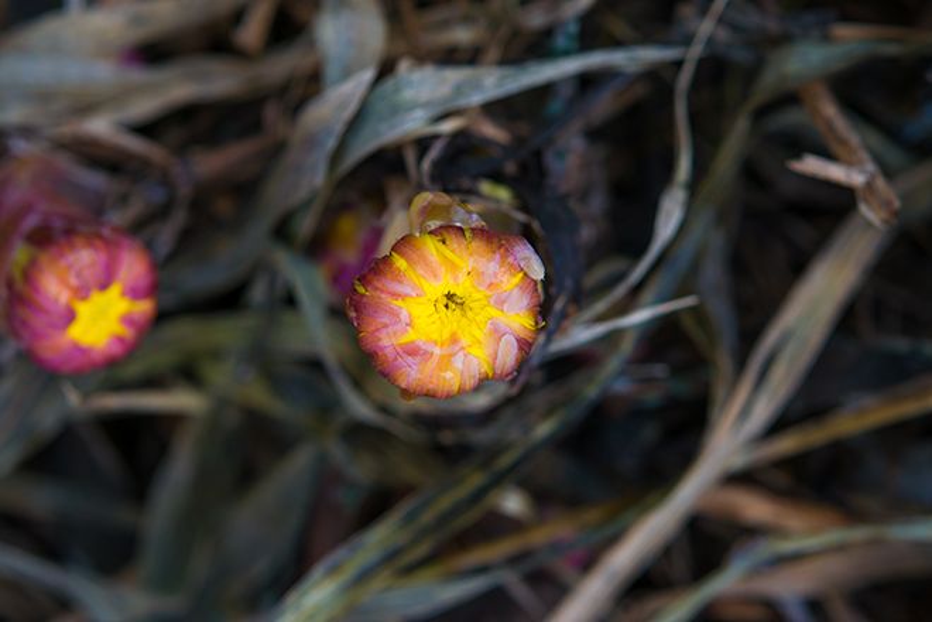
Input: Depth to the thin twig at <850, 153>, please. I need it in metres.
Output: ~0.216m
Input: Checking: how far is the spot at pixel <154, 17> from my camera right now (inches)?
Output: ~9.6in
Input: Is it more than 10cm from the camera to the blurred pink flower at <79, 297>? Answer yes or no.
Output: Yes
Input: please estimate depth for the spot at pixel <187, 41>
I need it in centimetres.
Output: ~25.4cm
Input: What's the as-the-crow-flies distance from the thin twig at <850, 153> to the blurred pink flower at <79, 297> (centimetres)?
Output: ~9.5cm
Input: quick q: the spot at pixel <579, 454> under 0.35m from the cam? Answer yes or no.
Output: Yes
